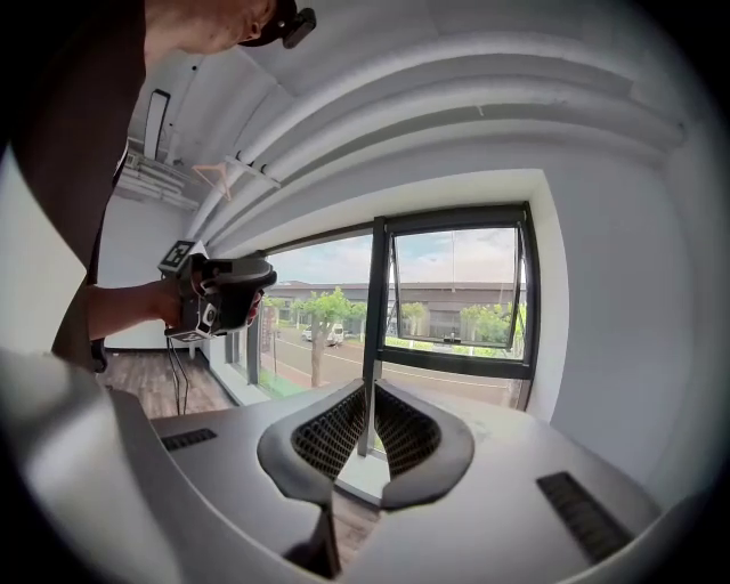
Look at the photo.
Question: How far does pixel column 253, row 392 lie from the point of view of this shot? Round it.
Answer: 1.55 m

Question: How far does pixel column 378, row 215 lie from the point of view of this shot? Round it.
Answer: 1.05 m

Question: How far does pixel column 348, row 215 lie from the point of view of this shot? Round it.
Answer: 1.06 m

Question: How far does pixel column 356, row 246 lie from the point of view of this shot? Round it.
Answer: 1.22 m

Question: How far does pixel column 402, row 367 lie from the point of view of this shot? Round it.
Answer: 0.99 m

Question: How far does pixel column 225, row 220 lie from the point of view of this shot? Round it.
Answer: 1.40 m

